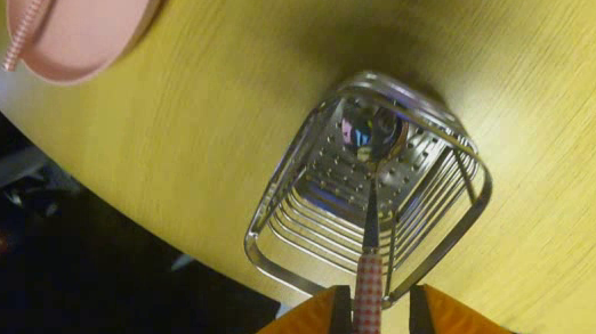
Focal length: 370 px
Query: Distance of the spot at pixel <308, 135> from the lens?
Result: Roughly 22.7 cm.
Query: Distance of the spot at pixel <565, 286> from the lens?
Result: Roughly 21.9 cm.
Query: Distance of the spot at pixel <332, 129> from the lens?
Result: Roughly 22.0 cm.
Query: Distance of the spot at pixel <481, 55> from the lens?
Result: Roughly 18.0 cm.
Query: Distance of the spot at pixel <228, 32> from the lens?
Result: Roughly 22.3 cm.
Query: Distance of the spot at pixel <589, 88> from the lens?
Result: Roughly 16.4 cm.
